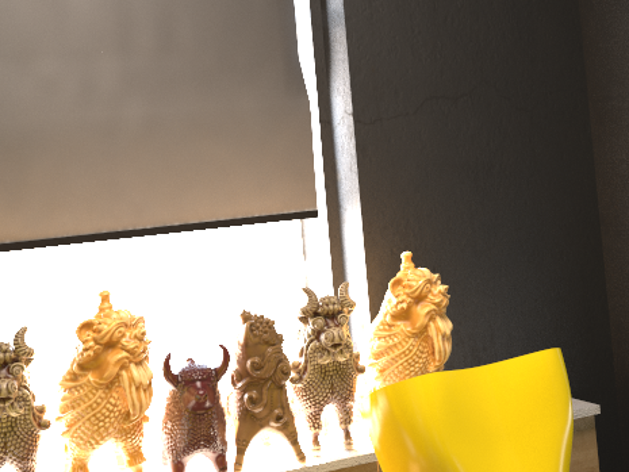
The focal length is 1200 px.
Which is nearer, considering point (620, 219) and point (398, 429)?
point (398, 429)

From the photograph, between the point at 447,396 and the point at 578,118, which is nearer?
the point at 447,396

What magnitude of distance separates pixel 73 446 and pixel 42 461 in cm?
61

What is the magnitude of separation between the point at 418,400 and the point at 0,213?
1.71m

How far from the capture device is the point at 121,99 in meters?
4.44

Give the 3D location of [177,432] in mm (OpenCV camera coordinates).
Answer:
(-427, 609, 3907)

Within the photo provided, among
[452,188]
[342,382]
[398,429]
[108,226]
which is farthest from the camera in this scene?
[452,188]

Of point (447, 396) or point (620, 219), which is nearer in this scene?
point (447, 396)

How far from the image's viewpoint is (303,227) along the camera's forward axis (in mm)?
5016

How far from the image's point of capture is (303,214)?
474cm

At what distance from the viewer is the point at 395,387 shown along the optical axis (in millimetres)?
3507

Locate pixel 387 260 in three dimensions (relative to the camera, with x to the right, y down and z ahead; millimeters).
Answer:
(282, 91, 4651)

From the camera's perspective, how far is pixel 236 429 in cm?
403

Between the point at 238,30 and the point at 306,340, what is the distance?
4.18 feet

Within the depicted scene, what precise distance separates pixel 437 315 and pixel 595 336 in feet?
3.75

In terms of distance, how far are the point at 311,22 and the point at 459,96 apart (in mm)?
663

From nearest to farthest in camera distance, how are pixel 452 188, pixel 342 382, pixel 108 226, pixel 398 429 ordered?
pixel 398 429 → pixel 342 382 → pixel 108 226 → pixel 452 188

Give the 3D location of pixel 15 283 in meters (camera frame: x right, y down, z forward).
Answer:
(-1.12, 0.17, 4.60)

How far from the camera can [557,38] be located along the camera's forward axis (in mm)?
4941

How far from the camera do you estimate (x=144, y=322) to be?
387cm

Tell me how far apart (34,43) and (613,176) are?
2369mm

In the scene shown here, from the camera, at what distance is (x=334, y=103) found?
4.72 meters

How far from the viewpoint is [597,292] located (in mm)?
5041
